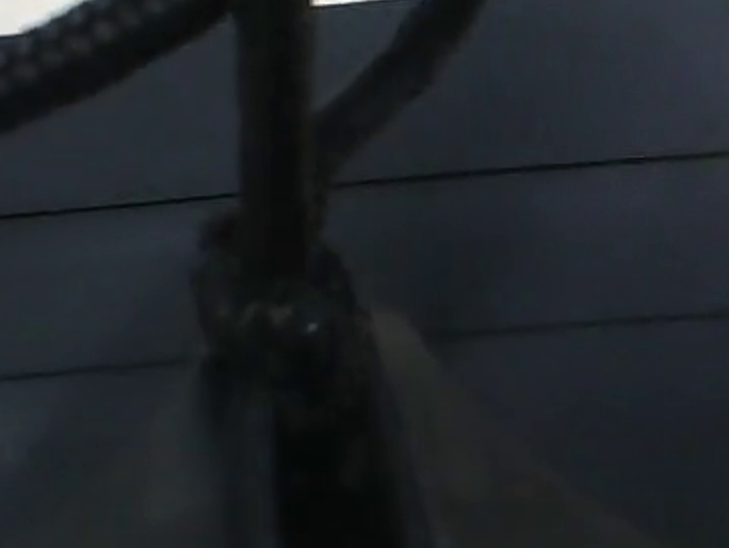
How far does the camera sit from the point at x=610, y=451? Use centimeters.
17.6
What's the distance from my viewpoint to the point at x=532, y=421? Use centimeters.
17.8
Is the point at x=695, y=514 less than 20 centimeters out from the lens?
yes
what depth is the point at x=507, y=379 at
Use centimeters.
18.2
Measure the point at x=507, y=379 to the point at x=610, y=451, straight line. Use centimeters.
2.1
